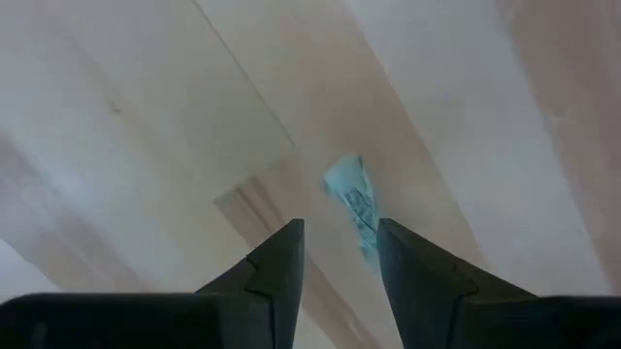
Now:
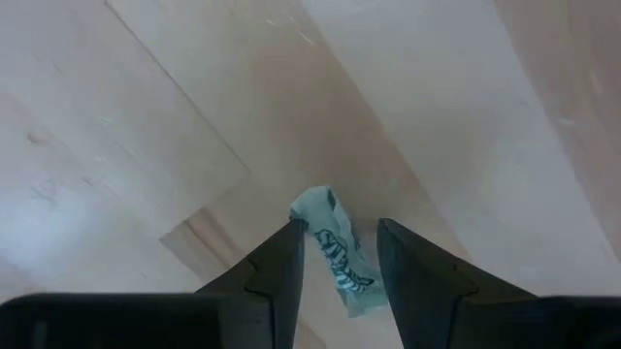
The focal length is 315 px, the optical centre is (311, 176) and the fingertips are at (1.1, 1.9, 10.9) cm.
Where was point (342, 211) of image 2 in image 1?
[367, 176]
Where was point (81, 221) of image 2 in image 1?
[141, 183]
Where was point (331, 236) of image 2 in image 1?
[359, 195]
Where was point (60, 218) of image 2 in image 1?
[125, 179]
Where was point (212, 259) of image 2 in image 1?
[257, 222]
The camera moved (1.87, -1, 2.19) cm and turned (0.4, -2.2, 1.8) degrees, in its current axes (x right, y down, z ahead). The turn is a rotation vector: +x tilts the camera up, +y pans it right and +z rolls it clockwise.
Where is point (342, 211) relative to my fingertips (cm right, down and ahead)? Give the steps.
In image 1: (367, 176)
Lens distortion: small
Without the rotation = (367, 176) rotated by (-0.4, 2.2, -1.8) degrees = (380, 176)
Disparity in x = 380 - 342 = 38 px
Pixels from centre = 380 - 311 = 69 px
Depth = (focal length · move right - pixels from centre · move ahead) / disparity = (315 · 1.87 - 69 · 2.19) / 38 = (589.05 - 151.11) / 38 = 437.94 / 38 = 11.5 cm
Right of the camera = (x - centre x) · depth / focal length = (342 - 311) · 11.5 / 315 = 1.1 cm
Down from the camera = (y - centre y) · depth / focal length = (211 - 176) · 11.5 / 315 = 1.3 cm
From the fingertips = (right, down, depth) - fingertips = (1.1, 1.3, 11.5) - (1.1, 1.9, 10.9) = (0.0, -0.6, 0.6) cm
Would closing now pinch that exact spot? maybe
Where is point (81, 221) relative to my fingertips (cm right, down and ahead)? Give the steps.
In image 1: (141, 183)
Lens distortion: small
Without the rotation = (141, 183) rotated by (-0.4, 2.2, -1.8) degrees = (157, 190)
Disparity in x = 157 - 81 = 76 px
Pixels from centre = 157 - 311 = -154 px
Depth = (focal length · move right - pixels from centre · move ahead) / disparity = (315 · 1.87 - (-154) · 2.19) / 76 = (589.05 - (-337.26)) / 76 = 926.31 / 76 = 12.2 cm
Right of the camera = (x - centre x) · depth / focal length = (81 - 311) · 12.2 / 315 = -8.9 cm
Down from the camera = (y - centre y) · depth / focal length = (221 - 176) · 12.2 / 315 = 1.7 cm
From the fingertips = (right, down, depth) - fingertips = (-8.9, 1.7, 12.2) - (1.1, 1.9, 10.9) = (-10.0, -0.2, 1.3) cm
Would closing now pinch that exact spot? no
